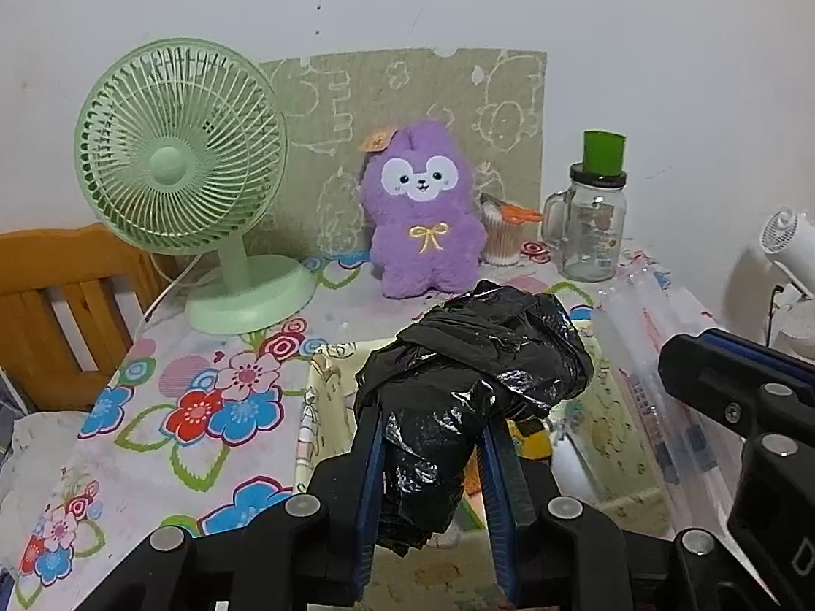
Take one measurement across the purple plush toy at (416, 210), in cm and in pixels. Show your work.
True size ≈ 11.9 cm
Edge pixels: (372, 218), (470, 201)
Size in the image = sqrt((470 - 372)^2 + (218 - 201)^2) = 99 px
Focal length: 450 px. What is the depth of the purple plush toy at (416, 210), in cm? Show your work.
Distance = focal length * true size / size in the image = 450 * 11.9 / 99 = 54.1 cm
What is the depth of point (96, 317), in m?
0.609
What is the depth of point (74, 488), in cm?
27.5
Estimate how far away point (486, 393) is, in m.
0.107
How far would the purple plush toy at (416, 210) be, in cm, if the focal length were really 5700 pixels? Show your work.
Distance = focal length * true size / size in the image = 5700 * 11.9 / 99 = 685.2 cm
